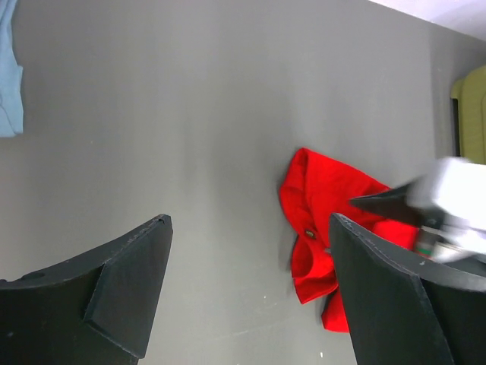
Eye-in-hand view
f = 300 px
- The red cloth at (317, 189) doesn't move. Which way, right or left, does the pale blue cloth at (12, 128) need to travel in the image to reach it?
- right
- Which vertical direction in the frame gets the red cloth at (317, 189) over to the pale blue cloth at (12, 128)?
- up
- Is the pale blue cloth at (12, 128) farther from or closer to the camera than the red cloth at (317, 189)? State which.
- closer
